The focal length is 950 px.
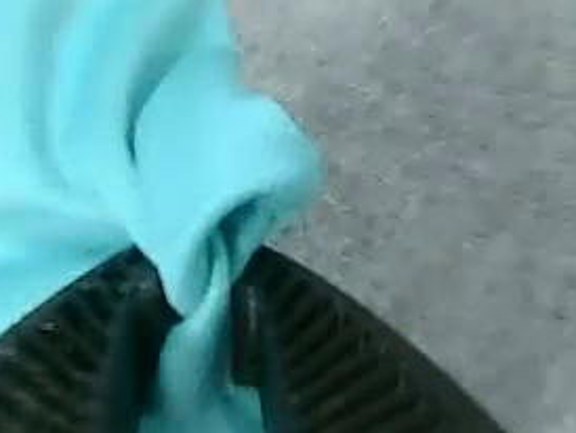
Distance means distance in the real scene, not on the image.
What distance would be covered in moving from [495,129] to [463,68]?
0.022m

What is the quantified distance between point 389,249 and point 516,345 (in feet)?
0.158

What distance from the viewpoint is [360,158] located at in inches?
12.24

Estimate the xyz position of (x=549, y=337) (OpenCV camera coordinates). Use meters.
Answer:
(0.081, 0.037, 0.306)

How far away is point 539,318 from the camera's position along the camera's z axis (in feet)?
1.006

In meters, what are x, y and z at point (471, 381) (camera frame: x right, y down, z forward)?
(0.056, 0.050, 0.305)

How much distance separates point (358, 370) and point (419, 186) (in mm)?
207

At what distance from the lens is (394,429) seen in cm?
9.8

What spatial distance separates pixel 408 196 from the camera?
1.017 ft

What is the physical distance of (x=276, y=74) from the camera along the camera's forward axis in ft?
1.029

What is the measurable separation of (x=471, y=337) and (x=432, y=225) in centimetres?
3.6

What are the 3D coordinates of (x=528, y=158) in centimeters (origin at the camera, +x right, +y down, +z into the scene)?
(7.7, -1.9, 31.1)

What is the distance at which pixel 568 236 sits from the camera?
1.014 feet

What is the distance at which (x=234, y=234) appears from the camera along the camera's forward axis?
0.441 feet

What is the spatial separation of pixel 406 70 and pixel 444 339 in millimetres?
87

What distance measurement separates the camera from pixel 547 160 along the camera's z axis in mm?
311

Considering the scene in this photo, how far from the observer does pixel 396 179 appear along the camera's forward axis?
0.310m
